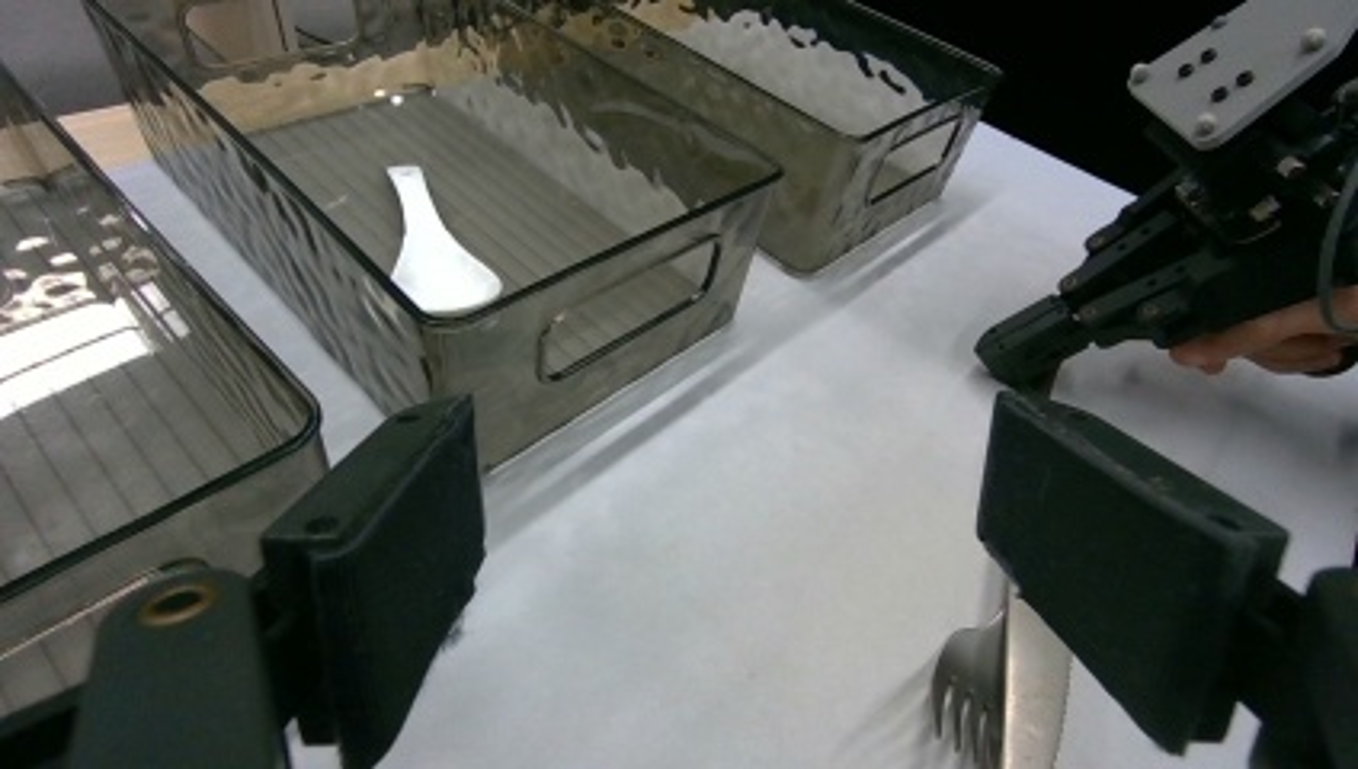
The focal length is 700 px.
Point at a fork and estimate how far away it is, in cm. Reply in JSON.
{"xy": [968, 668], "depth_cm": 21.7}
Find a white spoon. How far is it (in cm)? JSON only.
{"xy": [449, 283], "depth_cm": 27.9}
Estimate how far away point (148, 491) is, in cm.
21.2
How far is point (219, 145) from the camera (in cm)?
23.9
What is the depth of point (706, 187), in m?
0.294
